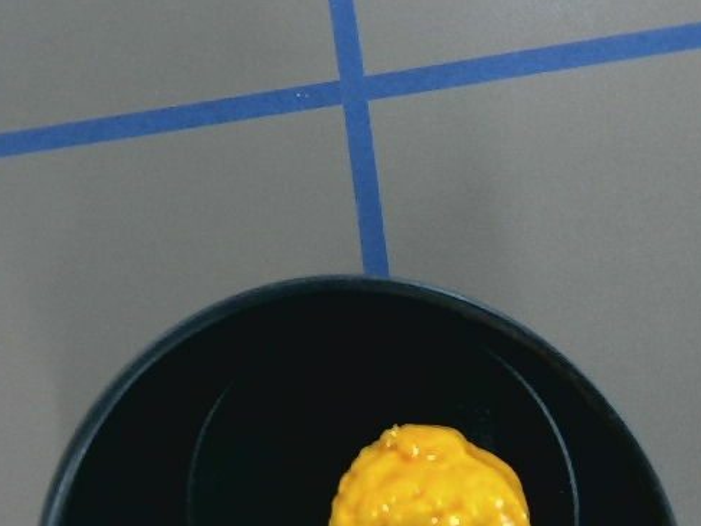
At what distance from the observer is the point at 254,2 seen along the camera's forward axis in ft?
0.906

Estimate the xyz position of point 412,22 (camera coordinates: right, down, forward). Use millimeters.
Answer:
(25, -96, 267)

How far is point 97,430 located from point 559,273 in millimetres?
171

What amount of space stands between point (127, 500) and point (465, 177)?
0.169 metres

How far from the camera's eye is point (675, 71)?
0.253 meters

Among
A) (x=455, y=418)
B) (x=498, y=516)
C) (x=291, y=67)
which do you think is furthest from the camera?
(x=291, y=67)

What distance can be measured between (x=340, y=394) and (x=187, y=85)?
0.461ft

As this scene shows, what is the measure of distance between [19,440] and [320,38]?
8.15 inches

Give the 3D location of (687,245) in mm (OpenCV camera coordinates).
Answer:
(128, -7, 249)

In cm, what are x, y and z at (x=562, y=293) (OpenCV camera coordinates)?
(8.2, 1.2, 25.4)

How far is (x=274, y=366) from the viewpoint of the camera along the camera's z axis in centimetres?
25.9

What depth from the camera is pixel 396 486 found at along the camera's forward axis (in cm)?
16.7

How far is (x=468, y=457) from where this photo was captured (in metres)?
0.172

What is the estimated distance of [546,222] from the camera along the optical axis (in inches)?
10.08

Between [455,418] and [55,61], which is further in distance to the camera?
[55,61]

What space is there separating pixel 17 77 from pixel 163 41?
65 millimetres

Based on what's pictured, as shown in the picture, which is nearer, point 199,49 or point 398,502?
point 398,502

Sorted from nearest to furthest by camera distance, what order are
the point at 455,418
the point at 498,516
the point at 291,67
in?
the point at 498,516 < the point at 455,418 < the point at 291,67

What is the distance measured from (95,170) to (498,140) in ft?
0.545

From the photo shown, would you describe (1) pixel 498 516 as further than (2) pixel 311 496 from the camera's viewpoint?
No

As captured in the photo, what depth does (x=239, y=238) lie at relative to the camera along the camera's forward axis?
27.2 cm

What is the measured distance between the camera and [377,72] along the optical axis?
0.879ft

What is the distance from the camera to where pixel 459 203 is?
26.1 cm
